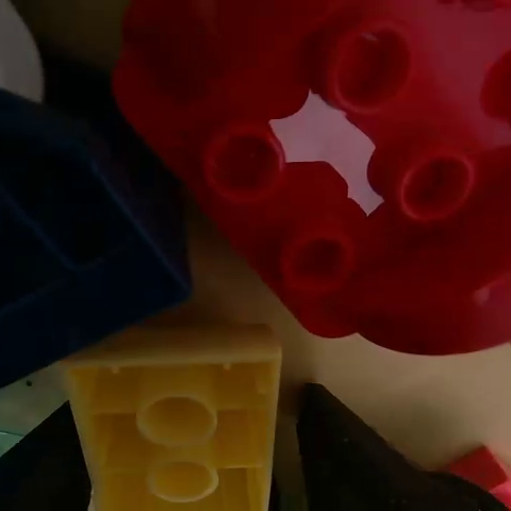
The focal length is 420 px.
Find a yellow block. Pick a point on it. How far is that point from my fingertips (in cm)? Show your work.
Where the fingertips would meet: pixel (200, 410), depth ≈ 9.5 cm
Yellow block: pixel (174, 405), depth ≈ 7.3 cm
Ahead = object depth − fingertip depth = 7.3 − 9.5 = -2.2 cm
Right of the fingertips ≈ -0.5 cm
Down from the fingertips ≈ -0.9 cm
Total distance = √(ahead² + right² + down²) = √((-2.2)² + (-0.5)² + (-0.9)²) = 2.4 cm
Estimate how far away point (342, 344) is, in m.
0.09
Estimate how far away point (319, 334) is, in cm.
6.4
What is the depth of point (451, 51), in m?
0.04
